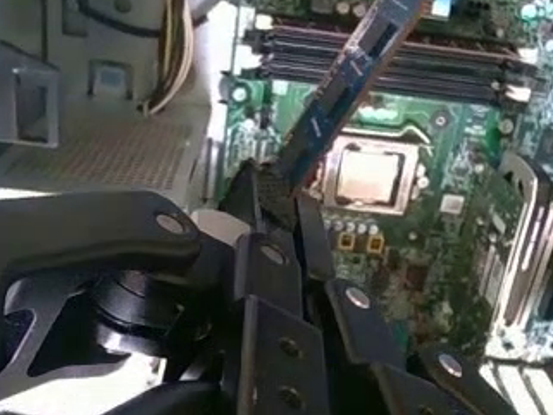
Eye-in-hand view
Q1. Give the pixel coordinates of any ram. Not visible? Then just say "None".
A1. (386, 19)

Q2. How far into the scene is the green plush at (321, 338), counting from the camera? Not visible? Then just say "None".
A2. None

